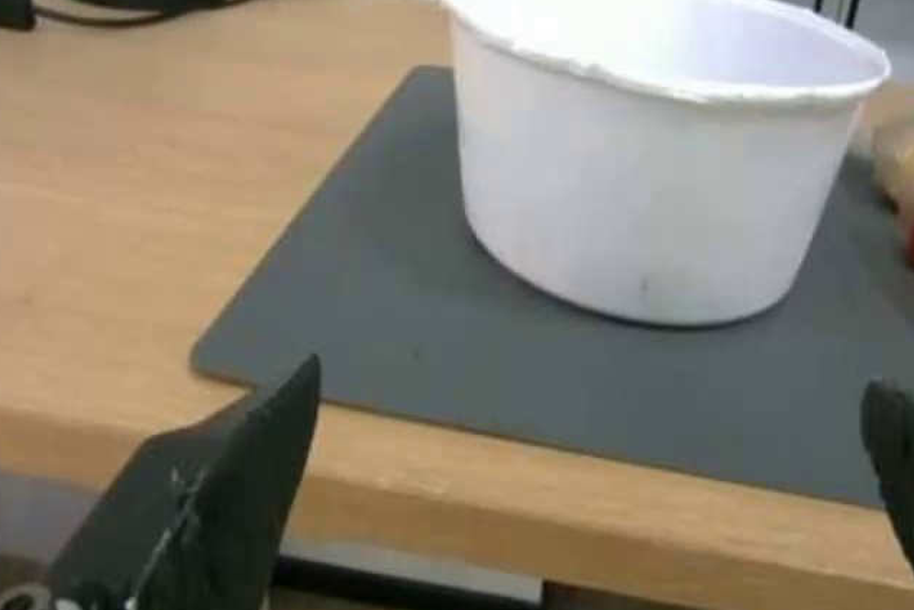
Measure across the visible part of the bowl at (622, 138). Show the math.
True size ~ 18.2 cm
Edge pixels: (455, 92), (829, 196)
Apparent size = sqrt((829 - 455)**2 + (196 - 92)**2) = 388 px
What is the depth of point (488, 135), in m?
0.323
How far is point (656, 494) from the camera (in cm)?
26.8
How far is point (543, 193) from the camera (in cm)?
31.2
